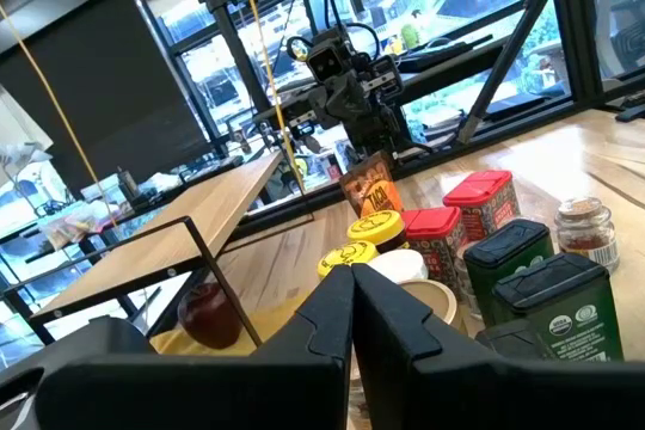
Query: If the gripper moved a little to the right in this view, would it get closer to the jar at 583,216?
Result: yes
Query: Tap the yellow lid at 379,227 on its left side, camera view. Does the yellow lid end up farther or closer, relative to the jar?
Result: closer
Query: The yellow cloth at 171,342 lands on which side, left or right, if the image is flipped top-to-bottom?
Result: left
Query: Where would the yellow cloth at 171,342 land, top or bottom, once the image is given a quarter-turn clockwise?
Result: top
